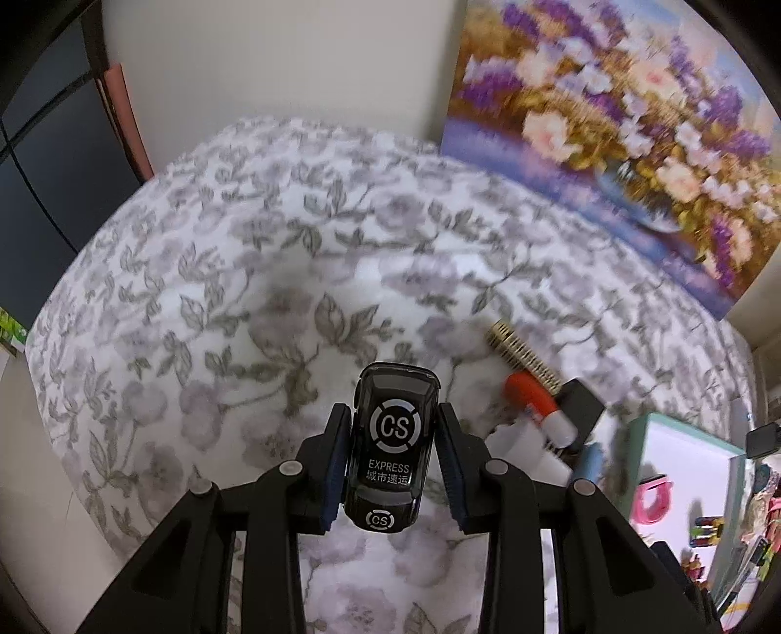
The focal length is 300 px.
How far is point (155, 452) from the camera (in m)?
0.195
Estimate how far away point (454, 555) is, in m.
0.177
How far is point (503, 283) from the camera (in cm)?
29.1
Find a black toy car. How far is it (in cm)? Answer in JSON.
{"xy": [390, 468], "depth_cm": 9.6}
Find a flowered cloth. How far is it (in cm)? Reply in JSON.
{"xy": [219, 317], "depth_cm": 26.1}
